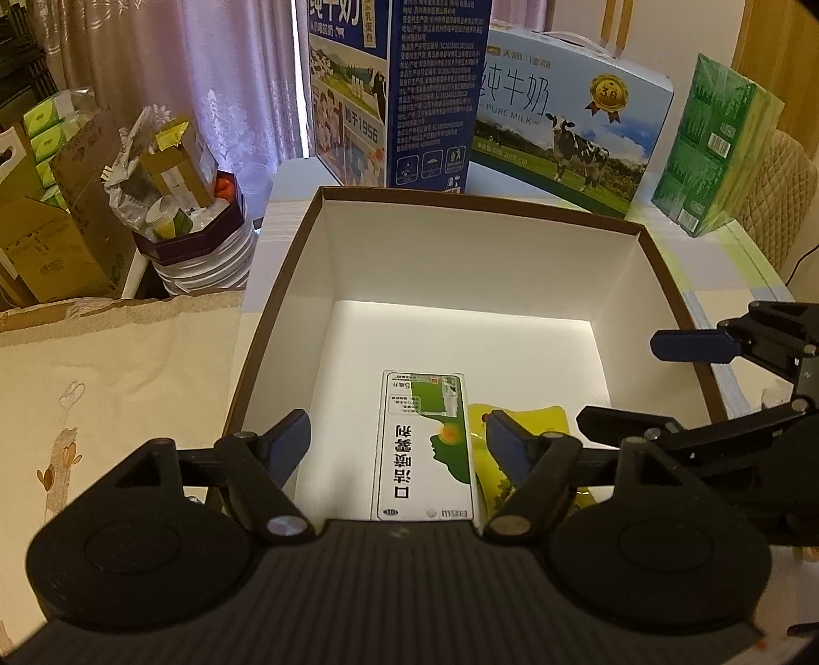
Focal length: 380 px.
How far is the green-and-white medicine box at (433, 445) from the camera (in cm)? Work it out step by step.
True span ≈ 5.1 cm
Opposite edges: (377, 444), (468, 447)
Span in the image = √((468 - 377)² + (447 - 444)²) = 91 px
Depth = focal length · true span / span in the image = 380 · 5.1 / 91 = 21.3 cm
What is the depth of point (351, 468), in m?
0.238
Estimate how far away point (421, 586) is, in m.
0.046
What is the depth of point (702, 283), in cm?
36.8
